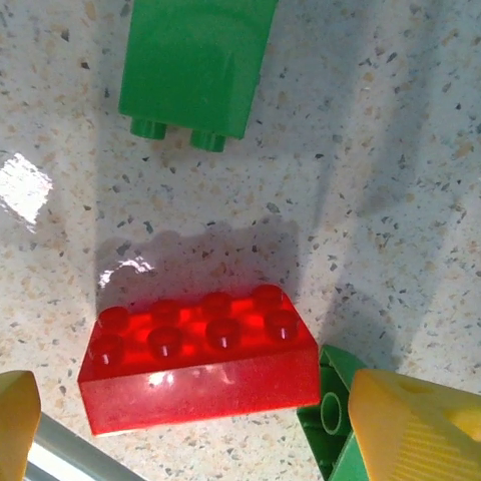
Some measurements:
Operator: If a vertical crop line were drawn between the small green plastic lego seen at (325, 423) and the red lego seen at (173, 363), which side, left or right, should you keep to retain the red lego seen at (173, 363)?
Robot: left
Operator: If image x increased to the left instead, would the x of the red lego seen at (173, 363) minus the x of the small green plastic lego seen at (325, 423) be positive or negative?
Robot: positive
